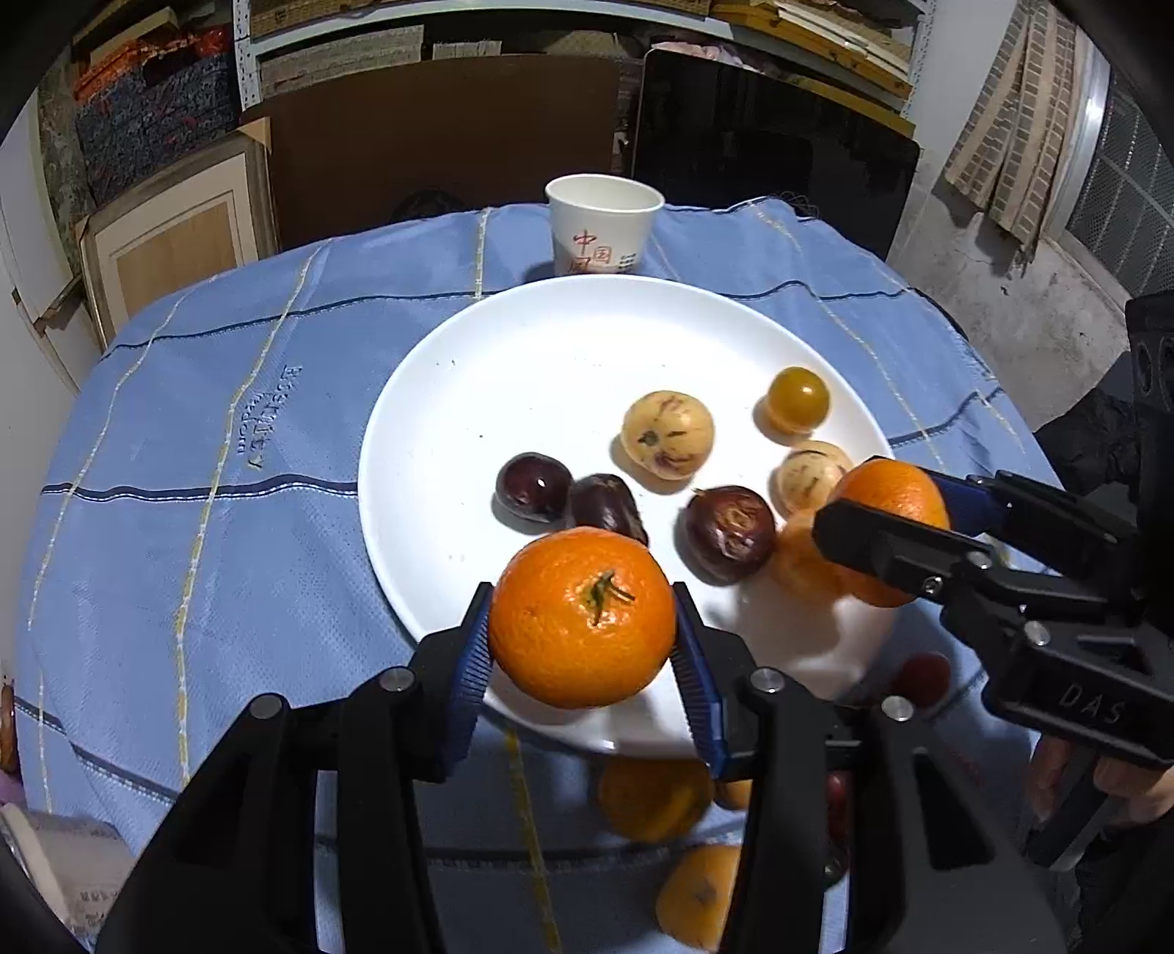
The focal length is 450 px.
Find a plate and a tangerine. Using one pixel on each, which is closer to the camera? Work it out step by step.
Plate: at (513, 366), depth: about 23.6 cm
Tangerine: at (581, 616), depth: about 9.0 cm
Depths: 9.0 < 23.6
Closer to the camera: tangerine
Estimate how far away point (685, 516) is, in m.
0.182
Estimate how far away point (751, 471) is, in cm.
21.8
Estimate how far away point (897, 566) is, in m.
0.088
